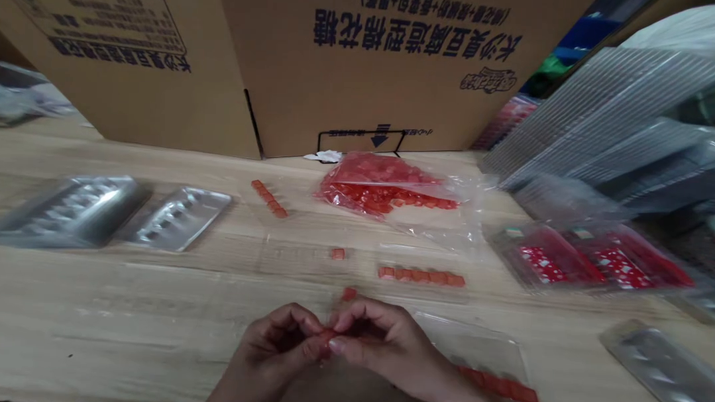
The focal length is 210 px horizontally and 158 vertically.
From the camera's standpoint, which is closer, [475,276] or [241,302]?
[241,302]

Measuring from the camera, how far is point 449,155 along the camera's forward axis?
2.184 feet

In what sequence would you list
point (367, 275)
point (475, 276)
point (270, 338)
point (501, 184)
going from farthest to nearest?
1. point (501, 184)
2. point (475, 276)
3. point (367, 275)
4. point (270, 338)

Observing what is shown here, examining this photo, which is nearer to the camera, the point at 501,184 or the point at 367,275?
the point at 367,275

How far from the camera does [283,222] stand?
1.271 feet

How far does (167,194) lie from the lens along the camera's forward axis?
1.220 feet

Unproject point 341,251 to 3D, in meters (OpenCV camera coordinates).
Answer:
(-0.027, 0.109, 0.345)

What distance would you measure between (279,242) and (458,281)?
302mm

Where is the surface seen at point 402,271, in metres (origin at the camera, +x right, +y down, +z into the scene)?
(0.070, 0.145, 0.342)

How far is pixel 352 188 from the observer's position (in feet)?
1.367

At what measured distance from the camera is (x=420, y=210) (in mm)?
472

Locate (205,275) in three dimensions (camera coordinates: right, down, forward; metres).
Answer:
(-0.222, 0.143, 0.295)

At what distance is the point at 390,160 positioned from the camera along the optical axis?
48.8cm

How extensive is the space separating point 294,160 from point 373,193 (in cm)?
24.0

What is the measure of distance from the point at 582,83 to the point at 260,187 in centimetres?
67.0

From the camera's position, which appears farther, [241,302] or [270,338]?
[241,302]

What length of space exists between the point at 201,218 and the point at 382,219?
32.9cm

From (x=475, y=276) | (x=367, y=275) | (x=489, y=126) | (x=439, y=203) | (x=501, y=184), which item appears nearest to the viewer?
(x=367, y=275)

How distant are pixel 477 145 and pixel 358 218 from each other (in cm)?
58.9

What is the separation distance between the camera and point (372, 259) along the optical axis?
1.199ft

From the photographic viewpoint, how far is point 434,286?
34.9 cm

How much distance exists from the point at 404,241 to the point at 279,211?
0.797 ft

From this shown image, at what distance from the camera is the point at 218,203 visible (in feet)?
1.246
